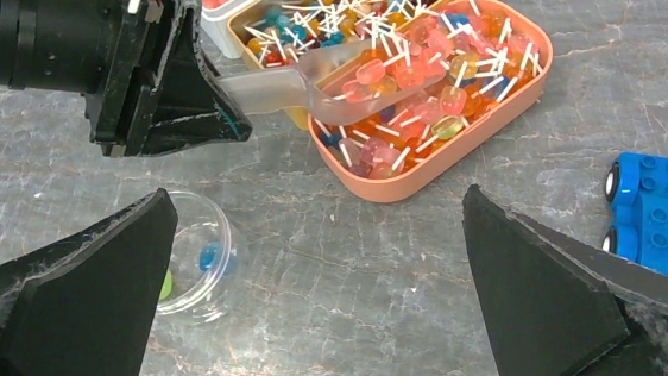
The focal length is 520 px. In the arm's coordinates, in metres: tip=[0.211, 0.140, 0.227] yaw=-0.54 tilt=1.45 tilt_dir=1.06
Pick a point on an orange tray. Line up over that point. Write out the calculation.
Orange tray: pixel (392, 189)
Spot straight below the gripper: (386, 349)
Error right in the image ≈ 0.014 m
Error up in the image ≈ 0.098 m
Image right, in the arm's axes = (cos(yaw), sin(yaw)) = (cos(-0.54), sin(-0.54)) = (0.858, -0.514)
Image up, in the arm's axes = (-sin(yaw), cos(yaw)) = (0.514, 0.858)
Move = error right × image right + error up × image up = 0.014 × (0.858, -0.514) + 0.098 × (0.514, 0.858) = (0.062, 0.077) m
New position = tip + move = (0.211, 0.140) + (0.062, 0.077) = (0.273, 0.217) m
Distance to move = √(0.062² + 0.077²) = 0.099 m
Lined up already (within 0.02 m)? 0.099 ≥ 0.02, so no
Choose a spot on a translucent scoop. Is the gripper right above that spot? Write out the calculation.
Translucent scoop: pixel (281, 88)
Spot straight below the gripper: (386, 349)
Error right in the image ≈ -0.051 m
Error up in the image ≈ 0.145 m
Image right, in the arm's axes = (cos(yaw), sin(yaw)) = (cos(-0.54), sin(-0.54)) = (0.858, -0.514)
Image up, in the arm's axes = (-sin(yaw), cos(yaw)) = (0.514, 0.858)
Move = error right × image right + error up × image up = -0.051 × (0.858, -0.514) + 0.145 × (0.514, 0.858) = (0.031, 0.151) m
New position = tip + move = (0.211, 0.140) + (0.031, 0.151) = (0.242, 0.291) m
Distance to move = √(0.031² + 0.151²) = 0.154 m
Lined up (within 0.02 m)? 0.154 ≥ 0.02, so no
